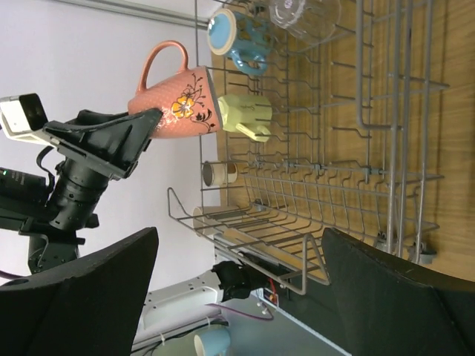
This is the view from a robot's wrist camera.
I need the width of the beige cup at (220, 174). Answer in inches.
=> The beige cup at (220, 174) has a width of 2.7 inches.
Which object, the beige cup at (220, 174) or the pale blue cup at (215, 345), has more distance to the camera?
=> Looking at the beige cup at (220, 174) and the pale blue cup at (215, 345), the one further back is the pale blue cup.
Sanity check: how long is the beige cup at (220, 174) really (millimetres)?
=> Measured end to end, the beige cup at (220, 174) is approximately 107 millimetres.
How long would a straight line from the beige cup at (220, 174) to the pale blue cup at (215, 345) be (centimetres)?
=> Straight-line distance, the beige cup at (220, 174) to the pale blue cup at (215, 345): 58.3 centimetres.
